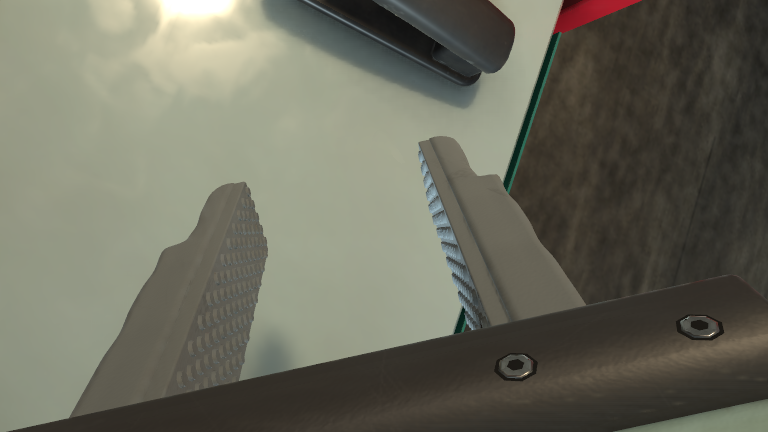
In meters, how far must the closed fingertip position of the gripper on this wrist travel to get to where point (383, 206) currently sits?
0.179

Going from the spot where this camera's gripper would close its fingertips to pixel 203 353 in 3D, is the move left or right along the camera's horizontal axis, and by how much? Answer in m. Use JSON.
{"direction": "left", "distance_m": 0.021}

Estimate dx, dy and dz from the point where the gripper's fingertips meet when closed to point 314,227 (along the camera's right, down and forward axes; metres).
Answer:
(-0.026, 0.012, 0.162)

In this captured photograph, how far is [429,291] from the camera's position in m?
0.376

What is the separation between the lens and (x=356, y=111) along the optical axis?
35.7 cm

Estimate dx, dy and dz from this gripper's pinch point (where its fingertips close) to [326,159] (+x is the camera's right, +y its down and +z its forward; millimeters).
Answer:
(-20, -27, 165)

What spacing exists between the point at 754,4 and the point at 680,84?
0.395 metres

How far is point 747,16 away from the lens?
1.801 meters

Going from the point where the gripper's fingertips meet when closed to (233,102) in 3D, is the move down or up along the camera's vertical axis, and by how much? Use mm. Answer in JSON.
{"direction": "up", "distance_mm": 56}

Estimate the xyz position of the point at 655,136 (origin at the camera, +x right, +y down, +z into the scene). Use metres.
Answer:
(0.741, -0.217, 1.666)

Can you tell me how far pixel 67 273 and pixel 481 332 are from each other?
0.920ft

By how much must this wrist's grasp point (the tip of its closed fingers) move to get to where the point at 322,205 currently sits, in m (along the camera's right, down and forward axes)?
(-0.022, 0.000, 0.164)

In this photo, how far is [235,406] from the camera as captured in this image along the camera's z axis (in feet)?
0.237

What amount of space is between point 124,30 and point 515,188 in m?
1.268

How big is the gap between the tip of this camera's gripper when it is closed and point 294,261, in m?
0.165

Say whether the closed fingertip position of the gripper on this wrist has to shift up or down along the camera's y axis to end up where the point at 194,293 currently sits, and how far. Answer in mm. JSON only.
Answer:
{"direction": "down", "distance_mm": 21}

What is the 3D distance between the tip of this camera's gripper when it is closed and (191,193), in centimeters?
16.3

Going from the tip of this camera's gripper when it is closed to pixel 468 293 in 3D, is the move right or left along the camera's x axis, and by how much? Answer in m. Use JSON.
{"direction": "right", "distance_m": 0.028}

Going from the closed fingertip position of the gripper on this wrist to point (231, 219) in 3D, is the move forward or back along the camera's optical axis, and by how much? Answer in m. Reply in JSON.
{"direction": "back", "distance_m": 0.029}

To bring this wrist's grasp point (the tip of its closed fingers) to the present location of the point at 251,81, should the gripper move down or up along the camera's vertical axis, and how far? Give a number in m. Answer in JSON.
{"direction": "up", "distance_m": 0.068}
